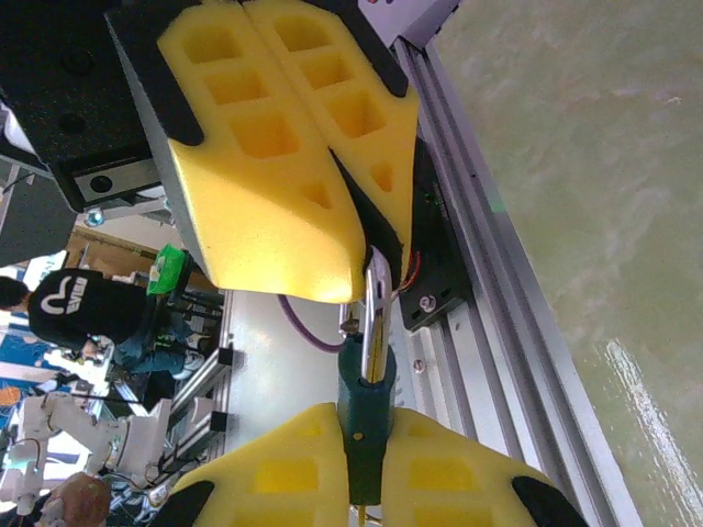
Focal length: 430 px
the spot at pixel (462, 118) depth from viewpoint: 16 inches.
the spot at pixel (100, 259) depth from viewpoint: 126 inches.
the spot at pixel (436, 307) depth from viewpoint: 13 inches.
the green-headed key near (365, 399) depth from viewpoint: 3 inches.
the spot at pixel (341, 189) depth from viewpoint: 3 inches.
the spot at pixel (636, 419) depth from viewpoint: 8 inches.
